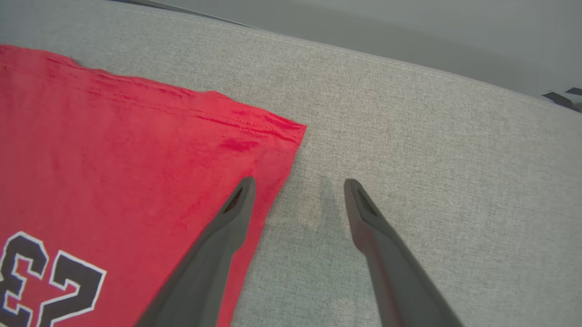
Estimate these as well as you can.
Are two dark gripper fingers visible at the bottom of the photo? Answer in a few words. Yes, two are visible.
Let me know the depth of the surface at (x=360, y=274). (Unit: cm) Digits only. 16.0
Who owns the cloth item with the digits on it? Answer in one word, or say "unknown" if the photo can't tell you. Unknown
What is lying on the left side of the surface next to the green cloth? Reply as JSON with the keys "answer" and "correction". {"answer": null, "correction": "The cloth on the left is red, not green, and nothing else is seen lying beside it."}
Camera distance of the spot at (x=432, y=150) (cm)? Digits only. 17.4
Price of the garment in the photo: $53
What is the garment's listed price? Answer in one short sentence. The garment is listed at $53.
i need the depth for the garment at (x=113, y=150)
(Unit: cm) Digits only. 16.1
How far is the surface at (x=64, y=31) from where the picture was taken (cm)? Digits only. 17.9
